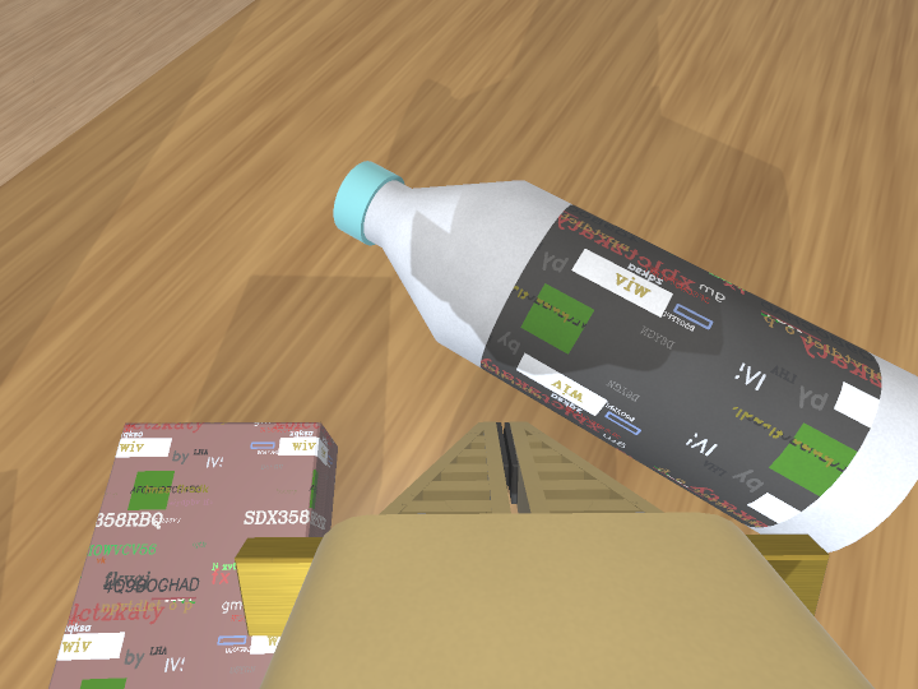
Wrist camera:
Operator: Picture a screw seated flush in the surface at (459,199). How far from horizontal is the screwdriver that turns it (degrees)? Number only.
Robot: 61
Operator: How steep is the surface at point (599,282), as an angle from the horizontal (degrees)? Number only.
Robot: 12
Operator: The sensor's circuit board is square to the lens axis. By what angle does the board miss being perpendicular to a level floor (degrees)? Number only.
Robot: 64
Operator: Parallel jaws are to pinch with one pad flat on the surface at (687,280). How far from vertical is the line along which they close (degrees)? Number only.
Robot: 16
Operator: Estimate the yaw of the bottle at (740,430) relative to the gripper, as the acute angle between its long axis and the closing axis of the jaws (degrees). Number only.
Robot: 32
